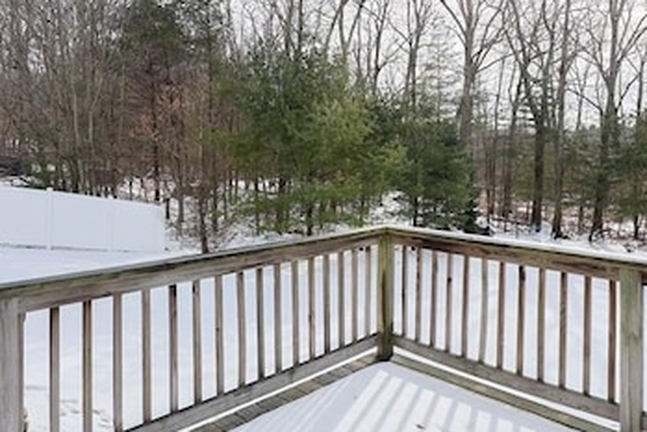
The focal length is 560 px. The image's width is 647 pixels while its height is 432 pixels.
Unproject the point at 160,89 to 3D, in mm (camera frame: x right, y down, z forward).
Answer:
(-4419, -3518, 15657)

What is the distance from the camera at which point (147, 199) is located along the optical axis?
17.8m

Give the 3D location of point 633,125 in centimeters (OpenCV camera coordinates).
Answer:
(814, -237, 1369)

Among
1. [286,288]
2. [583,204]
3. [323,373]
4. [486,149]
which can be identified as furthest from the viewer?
[486,149]

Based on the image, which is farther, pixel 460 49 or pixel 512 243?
pixel 460 49

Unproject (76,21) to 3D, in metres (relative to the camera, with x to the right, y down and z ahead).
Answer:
(-6.64, -5.35, 15.56)

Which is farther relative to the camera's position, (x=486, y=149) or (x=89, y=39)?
(x=486, y=149)

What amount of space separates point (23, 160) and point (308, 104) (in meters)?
13.4

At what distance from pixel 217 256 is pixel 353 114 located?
722 cm

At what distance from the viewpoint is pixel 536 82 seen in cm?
1479

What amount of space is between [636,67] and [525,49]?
525 centimetres

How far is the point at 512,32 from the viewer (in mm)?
14914

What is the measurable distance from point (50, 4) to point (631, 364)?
1715 cm

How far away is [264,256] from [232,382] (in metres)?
2.38

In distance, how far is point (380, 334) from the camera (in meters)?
3.67

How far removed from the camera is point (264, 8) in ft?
50.2

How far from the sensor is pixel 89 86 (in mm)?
15704

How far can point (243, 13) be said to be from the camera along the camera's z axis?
52.0 ft

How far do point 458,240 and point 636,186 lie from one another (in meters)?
12.4

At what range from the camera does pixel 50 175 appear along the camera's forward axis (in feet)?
53.5

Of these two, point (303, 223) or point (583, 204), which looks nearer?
point (303, 223)

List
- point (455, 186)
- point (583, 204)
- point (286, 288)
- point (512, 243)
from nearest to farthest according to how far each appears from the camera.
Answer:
point (512, 243), point (286, 288), point (455, 186), point (583, 204)

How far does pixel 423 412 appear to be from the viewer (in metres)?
2.92
